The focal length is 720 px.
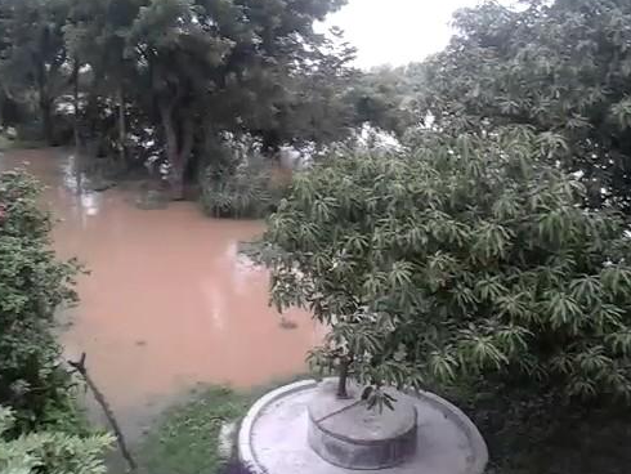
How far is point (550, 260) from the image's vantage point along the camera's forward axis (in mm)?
3550

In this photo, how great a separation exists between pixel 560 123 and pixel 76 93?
11687mm

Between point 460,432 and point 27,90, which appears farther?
point 27,90

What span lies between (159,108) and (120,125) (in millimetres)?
1553

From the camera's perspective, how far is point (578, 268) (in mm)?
3640

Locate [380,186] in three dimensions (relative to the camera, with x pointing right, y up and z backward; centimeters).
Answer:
(35, 27, -388)

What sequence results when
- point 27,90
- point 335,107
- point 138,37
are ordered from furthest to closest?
point 27,90
point 335,107
point 138,37

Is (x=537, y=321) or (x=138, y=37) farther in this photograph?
(x=138, y=37)

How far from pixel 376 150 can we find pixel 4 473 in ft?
9.93

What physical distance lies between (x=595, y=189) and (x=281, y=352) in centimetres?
342

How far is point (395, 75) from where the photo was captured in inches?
516

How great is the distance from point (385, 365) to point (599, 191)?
1824mm

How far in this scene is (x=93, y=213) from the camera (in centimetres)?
1093

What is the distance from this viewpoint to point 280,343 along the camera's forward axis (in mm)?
6940

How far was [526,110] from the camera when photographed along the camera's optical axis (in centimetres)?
446

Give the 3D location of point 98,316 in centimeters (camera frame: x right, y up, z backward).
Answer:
(-223, -81, -745)

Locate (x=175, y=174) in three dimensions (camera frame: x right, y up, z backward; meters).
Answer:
(-2.30, 1.03, -11.82)

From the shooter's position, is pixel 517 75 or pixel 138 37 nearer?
pixel 517 75

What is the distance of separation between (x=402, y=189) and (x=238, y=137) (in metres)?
9.17

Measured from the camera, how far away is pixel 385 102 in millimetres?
12767

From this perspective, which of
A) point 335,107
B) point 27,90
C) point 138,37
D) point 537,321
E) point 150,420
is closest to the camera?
point 537,321

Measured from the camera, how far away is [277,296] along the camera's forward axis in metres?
4.20

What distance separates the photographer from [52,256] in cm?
512
